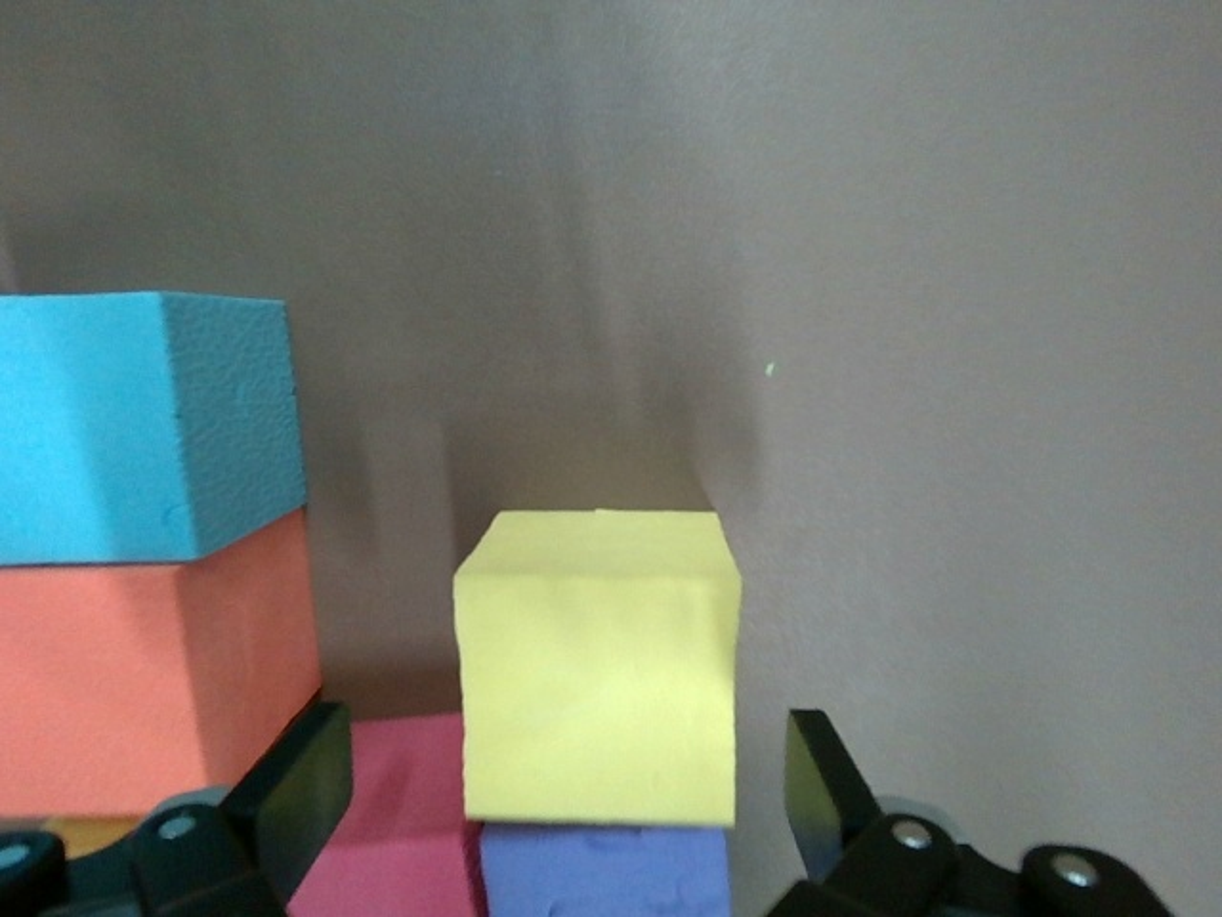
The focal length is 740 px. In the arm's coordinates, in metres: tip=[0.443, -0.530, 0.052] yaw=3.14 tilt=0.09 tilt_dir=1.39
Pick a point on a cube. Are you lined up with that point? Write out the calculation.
Cube: pixel (596, 619)
Where the gripper would land: (570, 746)
Gap right in the image ≈ 0.006 m
Gap up in the image ≈ 0.030 m
Image right, in the arm's axes = (cos(yaw), sin(yaw)) = (cos(3.14), sin(3.14)) = (-1.000, 0.002)
Image up, in the arm's axes = (-sin(yaw), cos(yaw)) = (-0.002, -1.000)
Move = gap right × image right + gap up × image up = 0.006 × (-1.000, 0.002) + 0.030 × (-0.002, -1.000) = (-0.006, -0.030) m
New position = tip + move = (0.443, -0.530) + (-0.006, -0.030) = (0.437, -0.560) m
Distance to move = √((-0.006)² + (-0.030)²) = 0.031 m
Lined up (within 0.02 m)? 0.031 ≥ 0.02, so no
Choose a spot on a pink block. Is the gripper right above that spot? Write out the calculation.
Pink block: pixel (401, 858)
Where the gripper would land: (570, 746)
Gap right in the image ≈ -0.042 m
Gap up in the image ≈ -0.031 m
Image right, in the arm's axes = (cos(yaw), sin(yaw)) = (cos(3.14), sin(3.14)) = (-1.000, 0.002)
Image up, in the arm's axes = (-sin(yaw), cos(yaw)) = (-0.002, -1.000)
Move = gap right × image right + gap up × image up = -0.042 × (-1.000, 0.002) + (-0.031) × (-0.002, -1.000) = (0.042, 0.031) m
New position = tip + move = (0.443, -0.530) + (0.042, 0.031) = (0.485, -0.499) m
Distance to move = √(0.042² + 0.031²) = 0.052 m
Lined up (within 0.02 m)? 0.052 ≥ 0.02, so no
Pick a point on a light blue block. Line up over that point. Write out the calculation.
Light blue block: pixel (149, 438)
Where the gripper would land: (570, 746)
Gap right in the image ≈ -0.087 m
Gap up in the image ≈ 0.071 m
Image right, in the arm's axes = (cos(yaw), sin(yaw)) = (cos(3.14), sin(3.14)) = (-1.000, 0.002)
Image up, in the arm's axes = (-sin(yaw), cos(yaw)) = (-0.002, -1.000)
Move = gap right × image right + gap up × image up = -0.087 × (-1.000, 0.002) + 0.071 × (-0.002, -1.000) = (0.087, -0.071) m
New position = tip + move = (0.443, -0.530) + (0.087, -0.071) = (0.530, -0.601) m
Distance to move = √(0.087² + (-0.071)²) = 0.112 m
Lined up already (within 0.02 m)? 0.112 ≥ 0.02, so no
